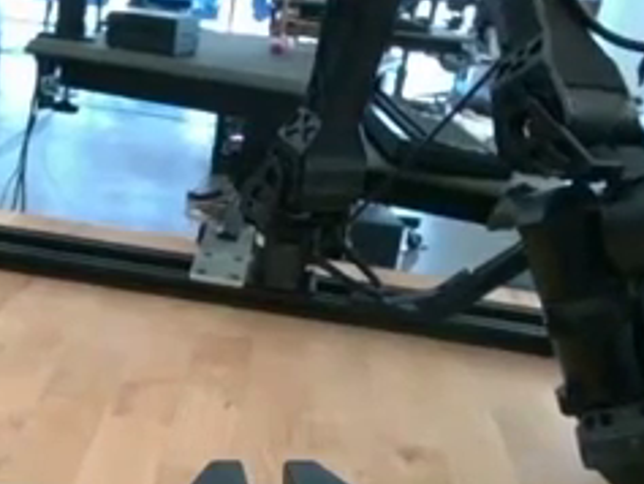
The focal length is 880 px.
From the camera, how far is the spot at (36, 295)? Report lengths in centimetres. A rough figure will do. 75 centimetres from the camera.
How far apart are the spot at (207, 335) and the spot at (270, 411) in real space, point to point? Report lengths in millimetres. Looks like 129 millimetres.
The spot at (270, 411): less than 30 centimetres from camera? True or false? False
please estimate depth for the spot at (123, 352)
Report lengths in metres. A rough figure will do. 0.67 metres.
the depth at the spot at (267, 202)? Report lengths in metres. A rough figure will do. 0.81 metres from the camera.
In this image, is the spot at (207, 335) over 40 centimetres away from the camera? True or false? True
